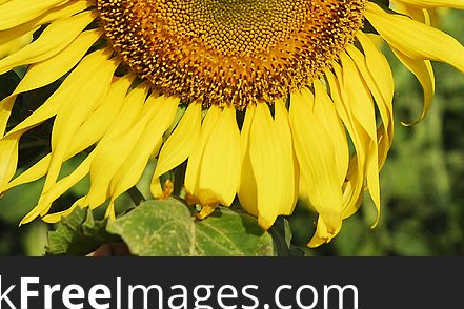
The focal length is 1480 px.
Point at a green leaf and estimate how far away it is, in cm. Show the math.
Position in the image: (189, 231)
Edges: (107, 225), (274, 242)
Apparent span = √((274 - 107)² + (242 - 225)²) = 168 px
True span ≈ 7.5 cm
Distance = focal length × true span / apparent span = 1480 × 7.5 / 168 = 66.1 cm
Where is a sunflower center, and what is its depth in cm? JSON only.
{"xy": [230, 8], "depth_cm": 71.3}
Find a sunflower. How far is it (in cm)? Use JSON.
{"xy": [221, 13], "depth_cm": 71.1}
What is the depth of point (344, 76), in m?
0.72
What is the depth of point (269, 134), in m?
0.71
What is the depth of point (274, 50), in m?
0.72
